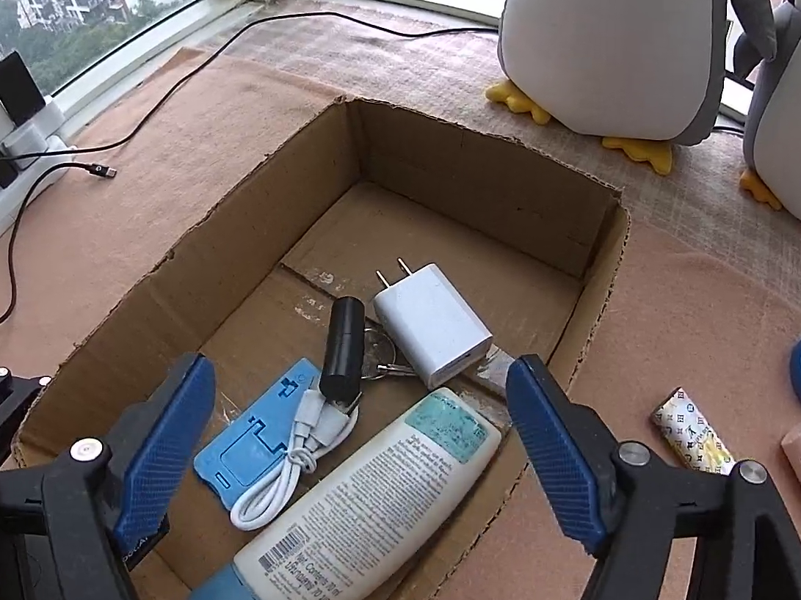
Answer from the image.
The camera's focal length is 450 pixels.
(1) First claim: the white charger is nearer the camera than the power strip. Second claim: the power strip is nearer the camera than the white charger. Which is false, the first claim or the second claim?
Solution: the second claim
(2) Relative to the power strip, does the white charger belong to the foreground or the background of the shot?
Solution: the foreground
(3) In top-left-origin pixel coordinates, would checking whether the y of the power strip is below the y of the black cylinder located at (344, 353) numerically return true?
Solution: yes
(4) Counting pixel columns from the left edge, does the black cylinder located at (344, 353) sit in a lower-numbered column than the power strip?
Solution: no
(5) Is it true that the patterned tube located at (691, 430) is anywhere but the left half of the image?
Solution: yes
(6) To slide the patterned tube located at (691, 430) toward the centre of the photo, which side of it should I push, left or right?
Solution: right
